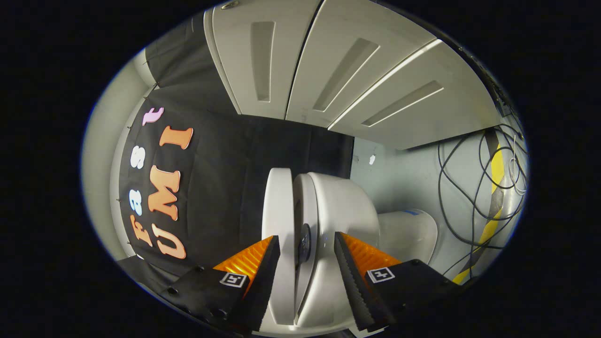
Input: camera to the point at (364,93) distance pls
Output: 201 millimeters
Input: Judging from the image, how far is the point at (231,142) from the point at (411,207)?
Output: 963 millimeters
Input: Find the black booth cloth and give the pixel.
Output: (244,155)
